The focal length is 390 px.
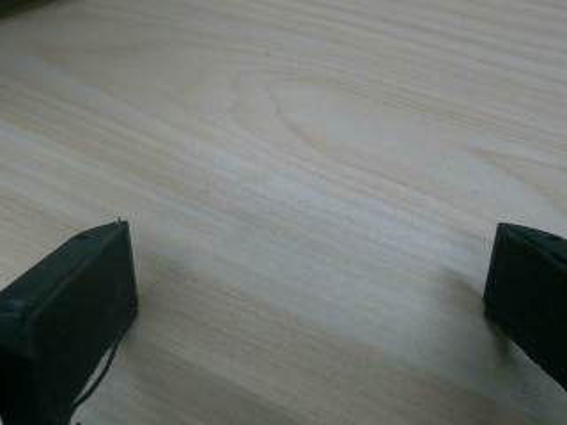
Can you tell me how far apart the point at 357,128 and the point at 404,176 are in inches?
0.87

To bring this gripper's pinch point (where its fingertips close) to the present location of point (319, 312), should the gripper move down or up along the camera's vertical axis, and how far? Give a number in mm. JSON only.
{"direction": "down", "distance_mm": 18}

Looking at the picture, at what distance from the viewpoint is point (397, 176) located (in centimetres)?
11.5

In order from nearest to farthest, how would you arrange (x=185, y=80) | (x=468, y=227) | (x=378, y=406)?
(x=378, y=406)
(x=468, y=227)
(x=185, y=80)

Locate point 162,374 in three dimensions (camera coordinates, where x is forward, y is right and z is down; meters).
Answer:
(0.089, -0.028, 0.038)

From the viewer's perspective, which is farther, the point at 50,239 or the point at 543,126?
the point at 543,126

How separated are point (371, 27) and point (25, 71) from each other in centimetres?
12.8

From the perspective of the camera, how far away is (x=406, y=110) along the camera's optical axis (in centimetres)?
12.8

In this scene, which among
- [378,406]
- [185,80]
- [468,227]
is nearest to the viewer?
[378,406]

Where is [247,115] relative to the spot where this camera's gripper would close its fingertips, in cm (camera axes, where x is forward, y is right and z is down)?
(1.4, -1.8, -3.8)

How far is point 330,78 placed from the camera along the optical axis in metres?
0.135

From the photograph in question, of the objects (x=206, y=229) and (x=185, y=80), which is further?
(x=185, y=80)

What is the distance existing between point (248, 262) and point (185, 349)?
0.026 meters

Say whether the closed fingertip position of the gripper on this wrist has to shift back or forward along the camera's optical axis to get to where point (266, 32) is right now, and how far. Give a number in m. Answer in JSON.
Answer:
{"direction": "forward", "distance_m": 0.033}

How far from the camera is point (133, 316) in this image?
9.1 centimetres

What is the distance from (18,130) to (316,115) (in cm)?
9.7

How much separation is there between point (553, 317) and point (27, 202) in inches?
5.13

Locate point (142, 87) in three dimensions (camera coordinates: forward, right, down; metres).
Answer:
(0.132, -0.049, -0.043)

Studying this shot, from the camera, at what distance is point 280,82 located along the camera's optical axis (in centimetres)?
13.4

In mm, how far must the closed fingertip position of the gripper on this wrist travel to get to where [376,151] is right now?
34

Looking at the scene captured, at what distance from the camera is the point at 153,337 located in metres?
0.093

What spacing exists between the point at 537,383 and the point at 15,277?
0.430ft

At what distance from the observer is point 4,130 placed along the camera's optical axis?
0.122m

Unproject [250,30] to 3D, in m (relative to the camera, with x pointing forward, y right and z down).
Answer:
(0.146, -0.012, -0.069)

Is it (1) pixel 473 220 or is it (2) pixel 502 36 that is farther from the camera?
(2) pixel 502 36

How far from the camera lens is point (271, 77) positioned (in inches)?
5.31

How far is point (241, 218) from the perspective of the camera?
0.356 feet
